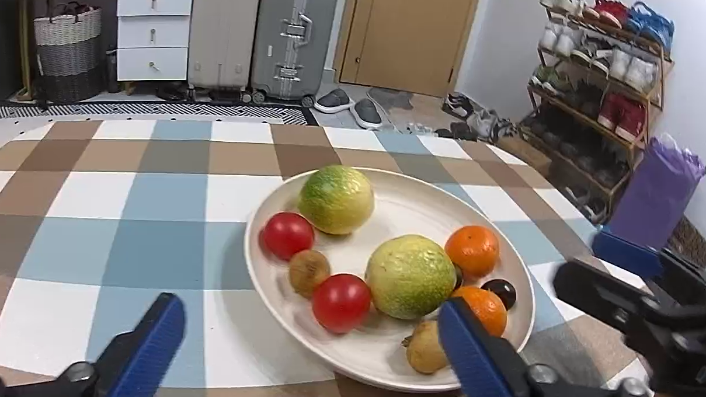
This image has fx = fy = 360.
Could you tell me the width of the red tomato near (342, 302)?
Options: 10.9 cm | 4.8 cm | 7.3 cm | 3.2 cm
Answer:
3.2 cm
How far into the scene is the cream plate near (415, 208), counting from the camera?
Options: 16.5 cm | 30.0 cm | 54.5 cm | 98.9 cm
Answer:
30.0 cm
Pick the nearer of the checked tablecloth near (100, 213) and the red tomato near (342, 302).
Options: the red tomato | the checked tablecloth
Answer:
the red tomato
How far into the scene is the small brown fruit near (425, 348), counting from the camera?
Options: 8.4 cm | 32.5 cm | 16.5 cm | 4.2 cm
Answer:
16.5 cm
